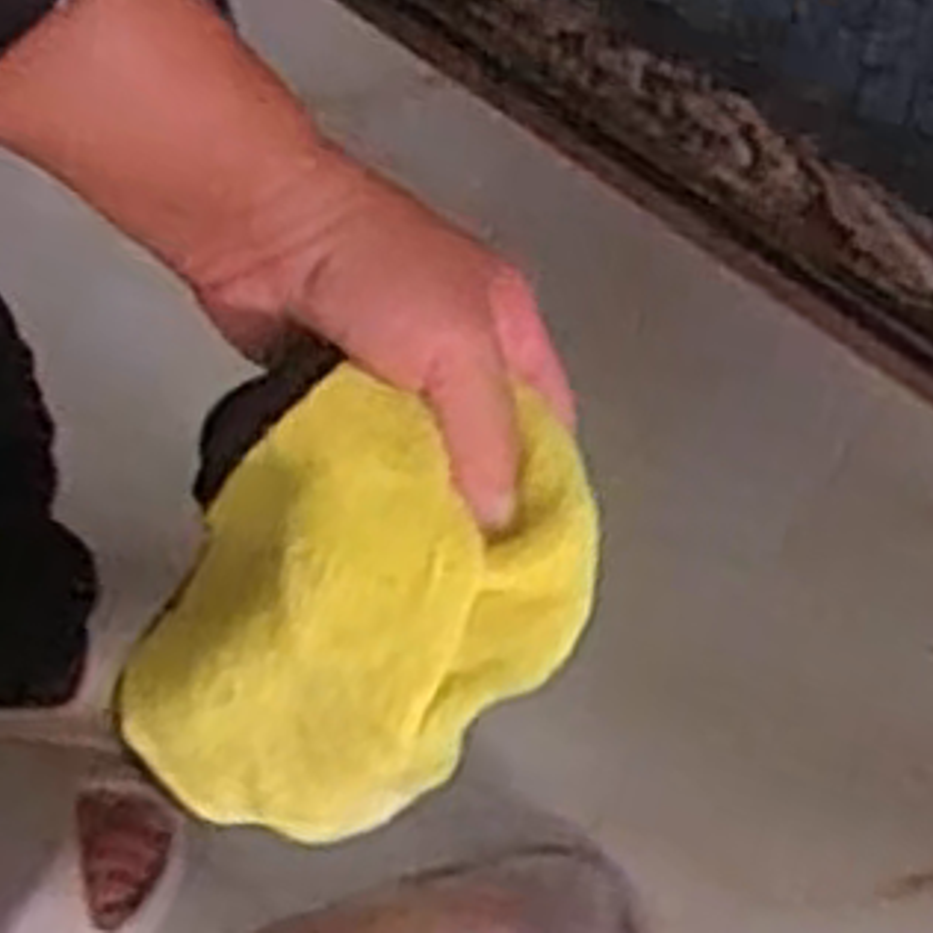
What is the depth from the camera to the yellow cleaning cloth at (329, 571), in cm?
50.3
